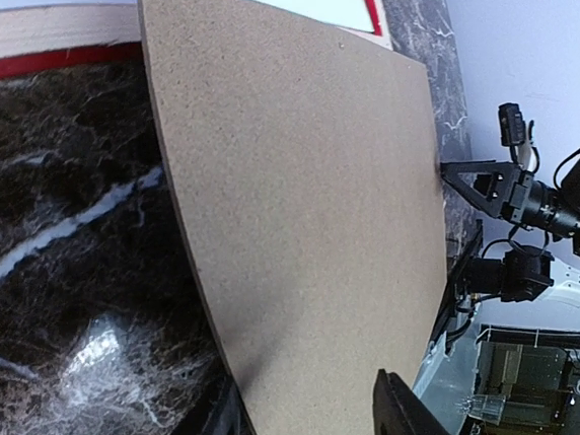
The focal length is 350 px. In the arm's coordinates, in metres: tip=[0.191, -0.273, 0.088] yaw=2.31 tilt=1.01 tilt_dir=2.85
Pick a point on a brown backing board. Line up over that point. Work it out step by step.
Brown backing board: at (295, 125)
Where the gripper would land: (253, 373)
Error right in the image ≈ 0.029 m
Error up in the image ≈ 0.088 m
Image right, in the arm's axes = (cos(yaw), sin(yaw)) = (cos(2.31), sin(2.31)) = (-0.674, 0.739)
Image up, in the arm's axes = (-sin(yaw), cos(yaw)) = (-0.739, -0.674)
Move = error right * image right + error up * image up = 0.029 * (-0.674, 0.739) + 0.088 * (-0.739, -0.674) = (-0.085, -0.038) m
Goal = tip + move = (0.191, -0.273) + (-0.085, -0.038) = (0.106, -0.311) m
Distance to move = sqrt((-0.085)^2 + (-0.038)^2) = 0.093 m
Lined up to begin with (within 0.02 m)? 0.093 >= 0.02, so no
